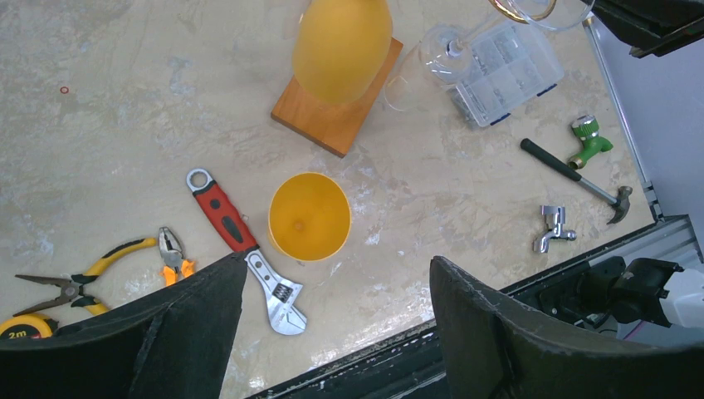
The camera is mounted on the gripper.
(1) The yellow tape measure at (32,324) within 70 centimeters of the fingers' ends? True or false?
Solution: True.
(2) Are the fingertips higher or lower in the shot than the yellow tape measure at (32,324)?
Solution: Higher.
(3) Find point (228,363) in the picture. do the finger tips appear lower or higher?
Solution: Higher.
